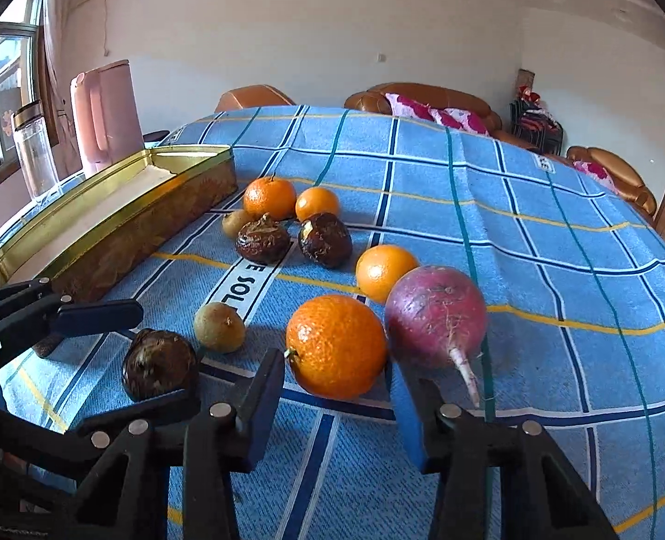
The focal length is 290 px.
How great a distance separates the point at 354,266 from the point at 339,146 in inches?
9.02

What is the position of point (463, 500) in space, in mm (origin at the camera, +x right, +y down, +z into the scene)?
(27, 48, 40)

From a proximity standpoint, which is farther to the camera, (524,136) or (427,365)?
(524,136)

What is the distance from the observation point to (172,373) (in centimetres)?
10.8

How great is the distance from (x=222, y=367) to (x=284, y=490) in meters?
0.07

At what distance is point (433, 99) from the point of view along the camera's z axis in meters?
2.39

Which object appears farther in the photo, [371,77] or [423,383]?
[371,77]

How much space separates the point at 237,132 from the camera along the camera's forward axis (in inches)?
15.63

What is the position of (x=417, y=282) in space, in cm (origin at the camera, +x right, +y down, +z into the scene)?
(3.8, 0.6, 12.4)

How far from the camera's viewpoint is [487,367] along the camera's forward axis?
133 millimetres

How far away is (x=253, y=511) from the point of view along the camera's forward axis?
0.08 metres

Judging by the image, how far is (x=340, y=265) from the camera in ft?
0.66

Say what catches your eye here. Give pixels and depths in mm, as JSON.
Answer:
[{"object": "blue checked bench cloth", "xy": [537, 241], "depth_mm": 234}, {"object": "purple radish", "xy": [435, 314], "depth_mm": 112}]

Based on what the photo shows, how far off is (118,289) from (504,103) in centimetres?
443.2

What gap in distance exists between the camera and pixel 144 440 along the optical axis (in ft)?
0.18

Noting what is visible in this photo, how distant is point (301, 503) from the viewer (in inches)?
3.32

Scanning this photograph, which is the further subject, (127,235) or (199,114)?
(199,114)

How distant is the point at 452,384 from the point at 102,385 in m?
0.19
